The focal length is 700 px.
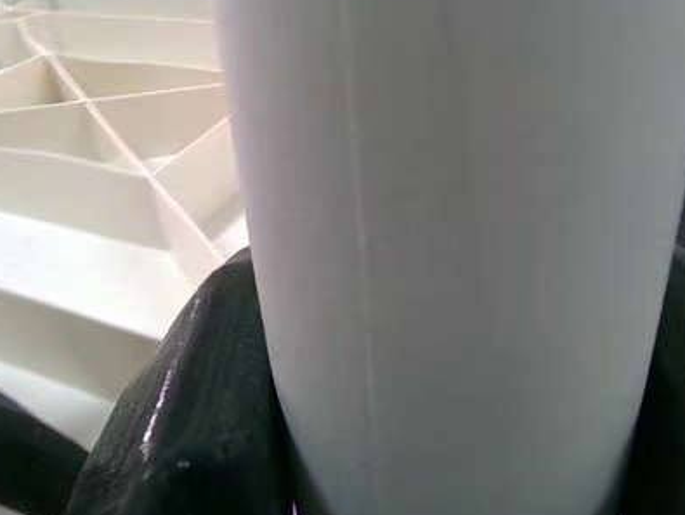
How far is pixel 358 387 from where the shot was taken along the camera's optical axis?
0.188 feet

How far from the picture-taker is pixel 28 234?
282 mm

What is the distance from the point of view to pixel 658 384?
61mm

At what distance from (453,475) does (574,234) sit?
0.073 ft

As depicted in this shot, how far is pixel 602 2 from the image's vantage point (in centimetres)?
4.9

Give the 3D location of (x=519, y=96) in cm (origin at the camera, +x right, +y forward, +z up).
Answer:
(1.3, 5.1, 1.2)

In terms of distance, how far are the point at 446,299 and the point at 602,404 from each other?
0.056 ft

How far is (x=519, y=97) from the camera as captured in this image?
0.051 m

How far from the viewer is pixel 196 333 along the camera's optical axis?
67 millimetres

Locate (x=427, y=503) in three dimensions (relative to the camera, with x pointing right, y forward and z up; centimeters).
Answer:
(0.7, 6.1, -2.1)

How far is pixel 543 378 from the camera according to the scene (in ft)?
0.178

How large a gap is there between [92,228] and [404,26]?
0.253 m

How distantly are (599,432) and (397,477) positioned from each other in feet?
0.056

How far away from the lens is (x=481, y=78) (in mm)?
51

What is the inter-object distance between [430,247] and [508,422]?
0.052 ft

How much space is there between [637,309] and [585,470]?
0.049 feet

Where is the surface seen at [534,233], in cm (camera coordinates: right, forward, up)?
(1.4, 5.1, 0.2)

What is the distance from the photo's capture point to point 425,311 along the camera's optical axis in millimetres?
53
